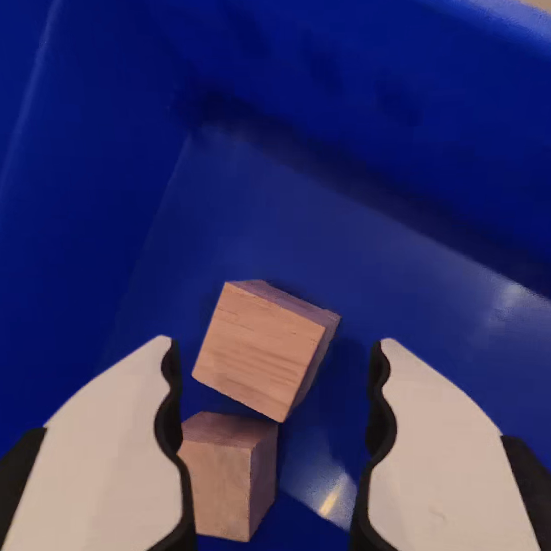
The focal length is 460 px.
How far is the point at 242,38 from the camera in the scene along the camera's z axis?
0.477 ft

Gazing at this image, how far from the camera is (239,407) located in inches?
7.91

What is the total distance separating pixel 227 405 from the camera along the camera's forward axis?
20.2 centimetres

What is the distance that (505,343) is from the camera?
17.2cm

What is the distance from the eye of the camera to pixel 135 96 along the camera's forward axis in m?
0.176

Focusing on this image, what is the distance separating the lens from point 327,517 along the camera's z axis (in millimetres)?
189

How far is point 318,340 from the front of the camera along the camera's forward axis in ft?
0.503

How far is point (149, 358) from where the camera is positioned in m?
0.110
